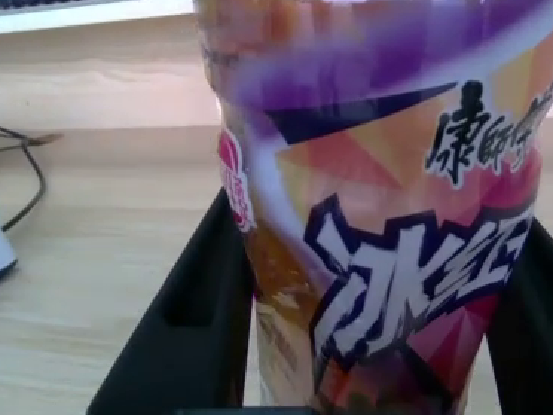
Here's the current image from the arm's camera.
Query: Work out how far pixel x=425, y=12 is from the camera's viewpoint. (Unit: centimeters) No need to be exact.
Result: Approx. 6 centimeters.
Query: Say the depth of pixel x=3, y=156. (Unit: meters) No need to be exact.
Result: Approx. 0.70 meters.
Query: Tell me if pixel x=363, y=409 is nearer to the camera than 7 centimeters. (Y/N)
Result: N.
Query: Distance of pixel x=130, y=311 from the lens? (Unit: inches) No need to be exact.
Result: Approx. 14 inches.
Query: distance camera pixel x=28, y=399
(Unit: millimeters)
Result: Approx. 293 millimeters.
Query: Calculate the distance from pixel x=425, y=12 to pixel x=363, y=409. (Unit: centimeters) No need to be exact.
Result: Approx. 7 centimeters.
